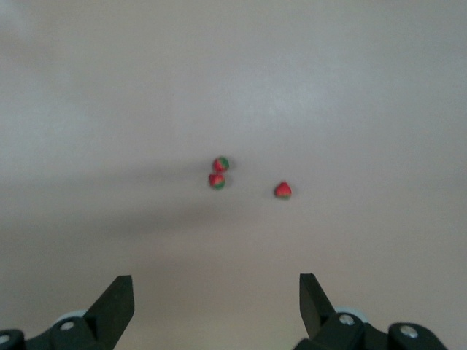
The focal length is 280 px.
- How far forward along the gripper's pointing direction does the small red strawberry seen at column 282, row 191 sit relative to the gripper's fingertips? Round it. Reply in plain English.
- Estimated 41 cm.
- In this wrist-cam shot, is the small red strawberry seen at column 282, row 191 on the left or the right side of the fingers? Reply in plain English.
- Right, that's it.
